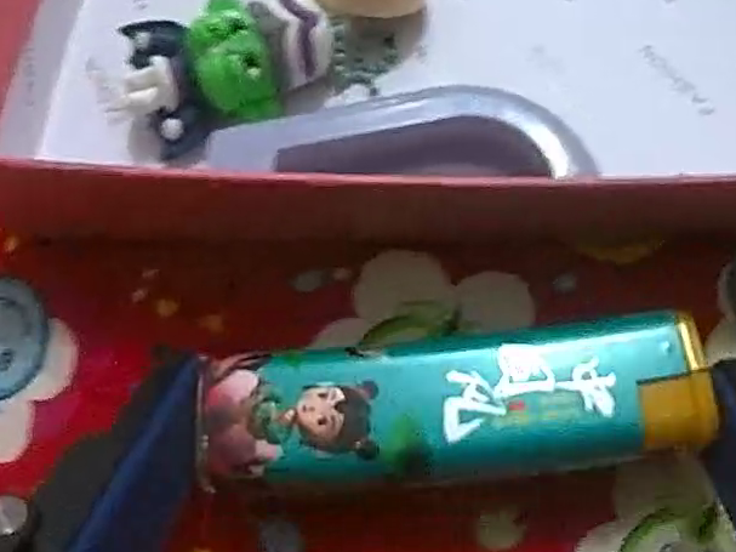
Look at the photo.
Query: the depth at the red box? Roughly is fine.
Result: It's roughly 121 millimeters from the lens.
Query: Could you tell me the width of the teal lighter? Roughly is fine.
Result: About 22 millimeters across.
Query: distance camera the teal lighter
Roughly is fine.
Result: The teal lighter sits about 106 millimeters away.
